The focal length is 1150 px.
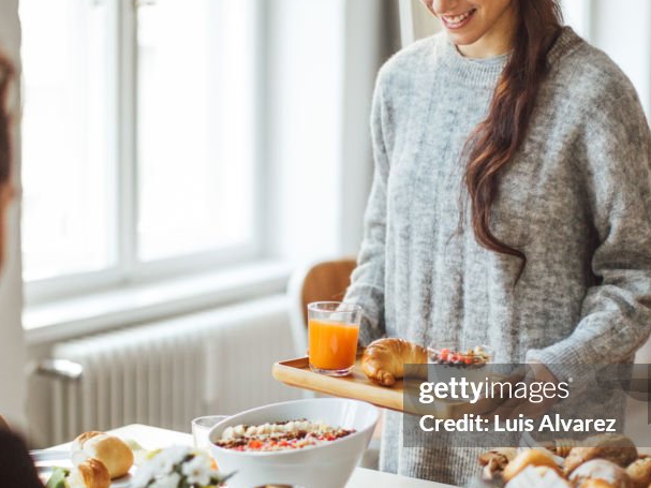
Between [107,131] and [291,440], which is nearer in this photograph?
[291,440]

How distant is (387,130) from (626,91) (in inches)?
15.2

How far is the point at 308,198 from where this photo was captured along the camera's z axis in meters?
3.13

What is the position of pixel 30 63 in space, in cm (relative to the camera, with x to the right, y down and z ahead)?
(-64, -39, 249)

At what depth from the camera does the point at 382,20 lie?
317cm

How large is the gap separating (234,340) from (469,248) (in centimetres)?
126

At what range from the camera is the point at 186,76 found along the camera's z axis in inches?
119

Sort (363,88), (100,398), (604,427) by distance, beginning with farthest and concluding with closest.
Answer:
(363,88) → (100,398) → (604,427)

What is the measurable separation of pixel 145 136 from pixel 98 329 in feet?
1.96

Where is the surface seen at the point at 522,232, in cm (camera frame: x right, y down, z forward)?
(27, -2, 159)

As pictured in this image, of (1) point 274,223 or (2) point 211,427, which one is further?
(1) point 274,223

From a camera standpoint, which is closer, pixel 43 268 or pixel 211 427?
pixel 211 427

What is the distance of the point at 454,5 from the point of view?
161cm

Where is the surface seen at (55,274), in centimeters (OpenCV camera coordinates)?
(-61, 7, 258)

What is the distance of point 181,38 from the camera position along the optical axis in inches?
118

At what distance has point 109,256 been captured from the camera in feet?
9.00

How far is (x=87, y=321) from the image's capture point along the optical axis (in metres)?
2.48

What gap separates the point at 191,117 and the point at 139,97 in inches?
8.5

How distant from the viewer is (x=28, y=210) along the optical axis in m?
2.40

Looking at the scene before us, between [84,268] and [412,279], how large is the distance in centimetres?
120

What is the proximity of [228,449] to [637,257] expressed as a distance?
66 centimetres

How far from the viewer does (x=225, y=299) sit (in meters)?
2.93

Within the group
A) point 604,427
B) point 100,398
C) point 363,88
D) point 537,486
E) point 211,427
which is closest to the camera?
point 537,486
